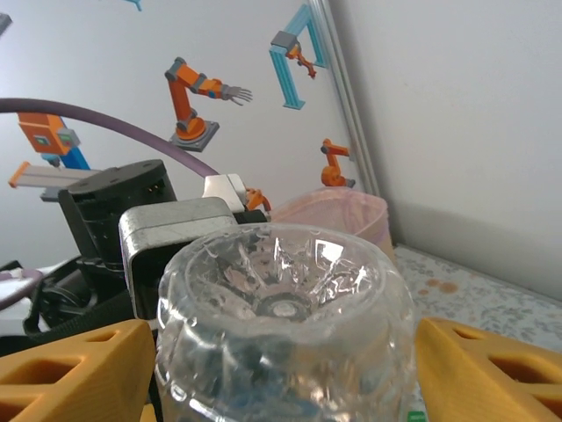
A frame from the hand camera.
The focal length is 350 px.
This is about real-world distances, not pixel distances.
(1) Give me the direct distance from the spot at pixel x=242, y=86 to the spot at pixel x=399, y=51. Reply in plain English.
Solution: I get 36.2 centimeters.
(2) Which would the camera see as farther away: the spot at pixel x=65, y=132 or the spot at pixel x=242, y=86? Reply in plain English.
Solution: the spot at pixel x=242, y=86
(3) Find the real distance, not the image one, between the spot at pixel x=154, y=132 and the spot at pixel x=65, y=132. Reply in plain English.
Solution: Somewhere around 16.3 centimeters.
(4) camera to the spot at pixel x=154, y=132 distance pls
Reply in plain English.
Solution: Around 73.4 centimeters.
